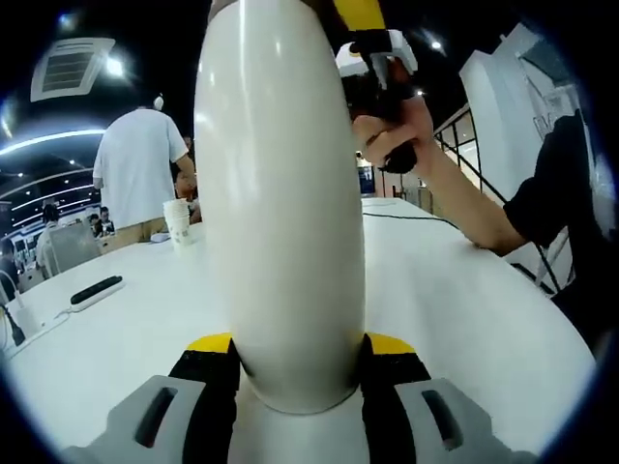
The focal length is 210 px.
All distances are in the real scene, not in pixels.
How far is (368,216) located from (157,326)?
24.83 inches

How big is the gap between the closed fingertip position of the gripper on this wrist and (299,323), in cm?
6.3

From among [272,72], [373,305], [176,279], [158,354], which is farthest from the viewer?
[176,279]

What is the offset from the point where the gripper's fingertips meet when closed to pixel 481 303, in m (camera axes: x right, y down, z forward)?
(0.165, 0.011, 0.015)

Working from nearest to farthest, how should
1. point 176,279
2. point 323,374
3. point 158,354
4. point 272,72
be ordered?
point 272,72 → point 323,374 → point 158,354 → point 176,279

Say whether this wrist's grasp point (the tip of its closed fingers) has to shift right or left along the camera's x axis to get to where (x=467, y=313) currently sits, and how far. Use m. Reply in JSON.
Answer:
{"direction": "right", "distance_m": 0.140}

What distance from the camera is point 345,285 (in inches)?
2.78

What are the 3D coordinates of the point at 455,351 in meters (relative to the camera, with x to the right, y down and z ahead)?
(0.099, 0.078, 0.100)

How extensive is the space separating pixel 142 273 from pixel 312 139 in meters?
0.460

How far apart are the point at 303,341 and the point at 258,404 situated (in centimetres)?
6.6

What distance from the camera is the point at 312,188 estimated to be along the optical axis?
0.060 meters

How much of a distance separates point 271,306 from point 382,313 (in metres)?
0.134

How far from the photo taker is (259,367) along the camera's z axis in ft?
0.240

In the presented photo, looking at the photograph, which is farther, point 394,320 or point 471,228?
point 471,228

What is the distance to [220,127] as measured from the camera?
5.5 cm

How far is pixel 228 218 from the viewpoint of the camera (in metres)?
0.061

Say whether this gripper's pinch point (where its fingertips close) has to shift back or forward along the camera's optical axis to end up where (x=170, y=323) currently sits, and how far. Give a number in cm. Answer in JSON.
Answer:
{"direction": "forward", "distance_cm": 3.7}

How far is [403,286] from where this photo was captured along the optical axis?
0.675 feet

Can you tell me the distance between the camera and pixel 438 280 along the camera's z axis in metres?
0.201

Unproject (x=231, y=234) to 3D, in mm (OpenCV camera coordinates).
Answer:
(-26, -1, 62)

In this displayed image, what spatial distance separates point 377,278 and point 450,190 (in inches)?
5.82

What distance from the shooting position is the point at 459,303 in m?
0.151

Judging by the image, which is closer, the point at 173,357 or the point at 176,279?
the point at 173,357

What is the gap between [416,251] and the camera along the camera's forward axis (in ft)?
0.981

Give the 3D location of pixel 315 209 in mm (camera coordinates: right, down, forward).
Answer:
(1, -9, 61)

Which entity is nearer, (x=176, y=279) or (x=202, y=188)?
(x=202, y=188)

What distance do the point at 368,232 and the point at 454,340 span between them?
35.6 cm
